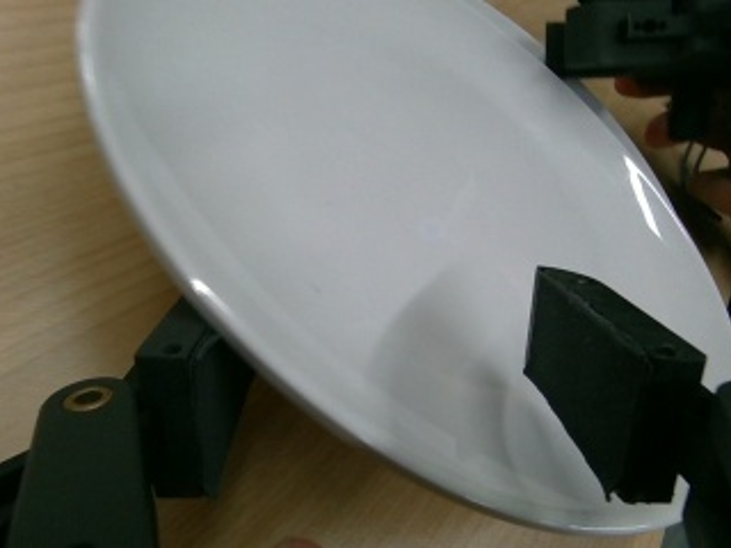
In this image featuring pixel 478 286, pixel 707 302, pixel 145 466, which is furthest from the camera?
pixel 707 302

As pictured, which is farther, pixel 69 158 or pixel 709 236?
pixel 709 236

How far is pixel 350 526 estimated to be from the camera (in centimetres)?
10.9

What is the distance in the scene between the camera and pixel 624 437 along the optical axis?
0.07 meters

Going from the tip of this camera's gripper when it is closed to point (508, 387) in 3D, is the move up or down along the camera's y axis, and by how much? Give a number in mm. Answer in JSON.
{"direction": "down", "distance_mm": 20}

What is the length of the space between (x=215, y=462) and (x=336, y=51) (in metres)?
0.14

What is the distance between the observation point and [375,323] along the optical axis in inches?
4.03

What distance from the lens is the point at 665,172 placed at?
0.975 feet

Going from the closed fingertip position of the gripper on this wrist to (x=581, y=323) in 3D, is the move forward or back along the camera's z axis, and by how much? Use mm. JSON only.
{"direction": "back", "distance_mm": 33}

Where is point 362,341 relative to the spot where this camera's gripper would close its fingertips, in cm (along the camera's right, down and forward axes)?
(-0.7, 0.6, -1.1)

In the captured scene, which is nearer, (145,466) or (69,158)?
(145,466)

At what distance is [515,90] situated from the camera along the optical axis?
20.7cm

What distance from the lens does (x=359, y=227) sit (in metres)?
0.13

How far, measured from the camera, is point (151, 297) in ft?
0.37

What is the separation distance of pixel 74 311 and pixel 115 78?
0.160ft

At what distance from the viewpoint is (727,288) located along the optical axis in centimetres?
26.5

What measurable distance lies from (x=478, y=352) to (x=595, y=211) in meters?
0.11

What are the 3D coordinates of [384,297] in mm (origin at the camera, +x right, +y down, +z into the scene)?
(4, 5, 110)

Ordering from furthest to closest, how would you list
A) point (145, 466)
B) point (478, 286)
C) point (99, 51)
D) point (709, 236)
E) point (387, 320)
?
point (709, 236) → point (478, 286) → point (387, 320) → point (99, 51) → point (145, 466)

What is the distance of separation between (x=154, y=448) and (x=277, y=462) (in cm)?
4.6

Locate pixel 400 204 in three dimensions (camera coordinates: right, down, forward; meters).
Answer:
(0.010, -0.020, 0.143)

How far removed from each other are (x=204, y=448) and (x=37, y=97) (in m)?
0.11

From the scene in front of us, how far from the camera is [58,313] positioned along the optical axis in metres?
0.10

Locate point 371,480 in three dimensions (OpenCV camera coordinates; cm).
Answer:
(0.1, 4.9, 11.7)

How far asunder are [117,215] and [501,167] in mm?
129

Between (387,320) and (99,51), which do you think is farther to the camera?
(387,320)

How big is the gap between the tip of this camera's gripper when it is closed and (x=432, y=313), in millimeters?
10
